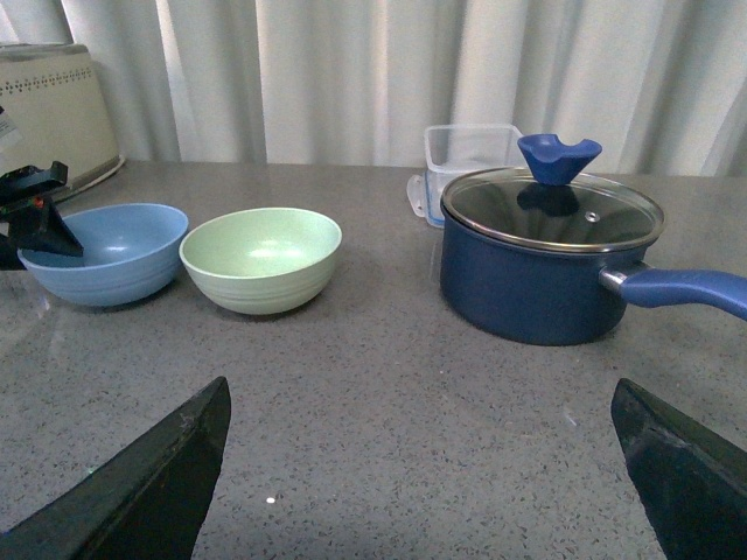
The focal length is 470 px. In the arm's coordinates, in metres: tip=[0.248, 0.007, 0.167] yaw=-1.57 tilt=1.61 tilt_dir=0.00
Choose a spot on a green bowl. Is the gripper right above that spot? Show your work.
Green bowl: pixel (260, 261)
Going straight down, the gripper lands: below the image
Offset right in the image ≈ -0.121 m
Offset up in the image ≈ 0.330 m
Image right, in the arm's axes = (cos(yaw), sin(yaw)) = (cos(-1.57), sin(-1.57)) = (0.001, -1.000)
Image up, in the arm's axes = (-sin(yaw), cos(yaw)) = (1.000, 0.001)
Move = offset right × image right + offset up × image up = -0.121 × (0.001, -1.000) + 0.330 × (1.000, 0.001) = (0.330, 0.121) m
Goal = tip + move = (0.248, 0.007) + (0.330, 0.121) = (0.578, 0.128) m
Distance to move = √(0.330² + 0.121²) = 0.351 m
Lined up (within 0.02 m)? 0.351 ≥ 0.02, so no
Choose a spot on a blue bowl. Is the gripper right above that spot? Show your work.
Blue bowl: pixel (131, 242)
Going straight down, the gripper lands: below the image
Offset right in the image ≈ -0.255 m
Offset up in the image ≈ 0.351 m
Image right, in the arm's axes = (cos(yaw), sin(yaw)) = (cos(-1.57), sin(-1.57)) = (0.001, -1.000)
Image up, in the arm's axes = (-sin(yaw), cos(yaw)) = (1.000, 0.001)
Move = offset right × image right + offset up × image up = -0.255 × (0.001, -1.000) + 0.351 × (1.000, 0.001) = (0.351, 0.255) m
Goal = tip + move = (0.248, 0.007) + (0.351, 0.255) = (0.599, 0.262) m
Distance to move = √(0.351² + 0.255²) = 0.434 m
Lined up (within 0.02 m)? 0.434 ≥ 0.02, so no
